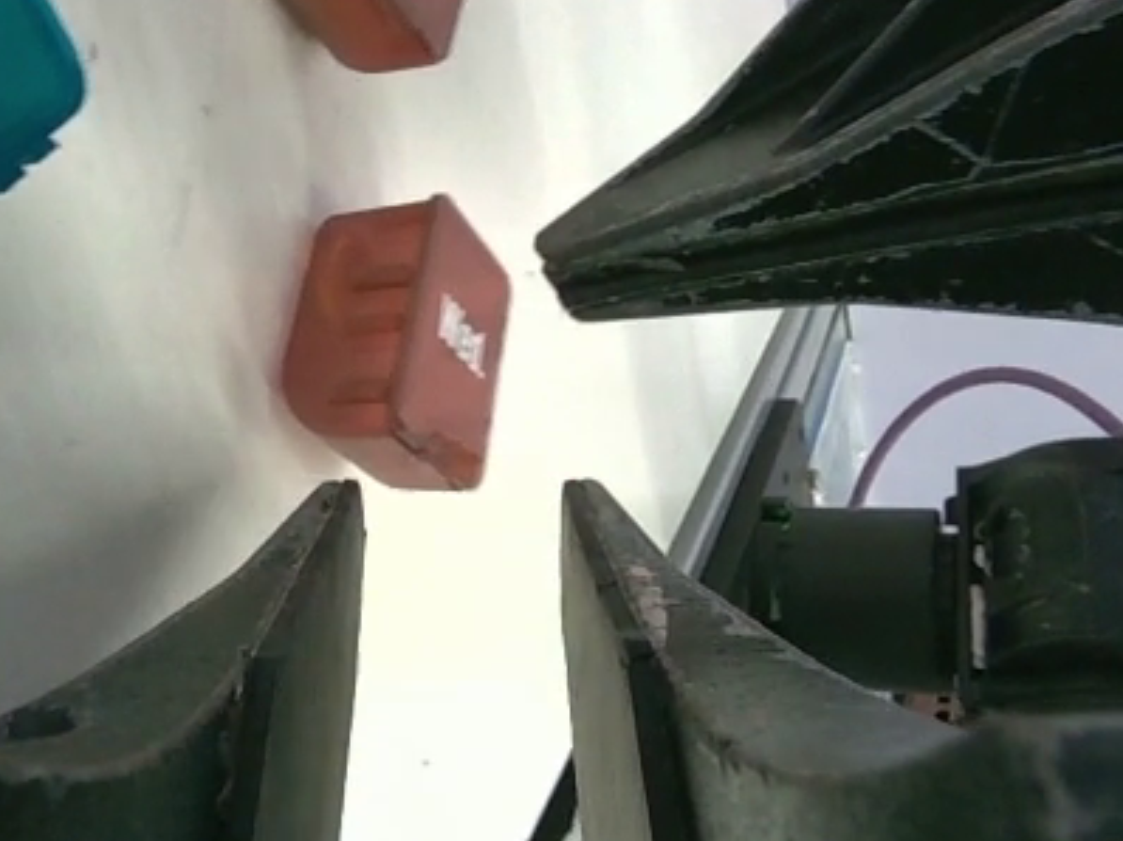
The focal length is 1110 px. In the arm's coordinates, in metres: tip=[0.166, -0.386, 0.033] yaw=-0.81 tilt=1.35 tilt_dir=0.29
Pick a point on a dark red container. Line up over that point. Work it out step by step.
Dark red container: pixel (390, 371)
Where the gripper would land: (286, 509)
Gap right in the image ≈ -0.008 m, after correcting for the viewing angle (in raw pixels, the point is right of the landing spot)
Gap up in the image ≈ 0.018 m
Image right, in the arm's axes = (cos(yaw), sin(yaw)) = (cos(-0.81), sin(-0.81)) = (0.689, -0.724)
Image up, in the arm's axes = (-sin(yaw), cos(yaw)) = (0.724, 0.689)
Move = gap right × image right + gap up × image up = -0.008 × (0.689, -0.724) + 0.018 × (0.724, 0.689) = (0.008, 0.018) m
Target = tip + move = (0.166, -0.386) + (0.008, 0.018) = (0.174, -0.368) m
Length of the move = √(0.008² + 0.018²) = 0.01970 m
Lined up already (within 0.02 m)? 0.01970 < 0.02, so yes
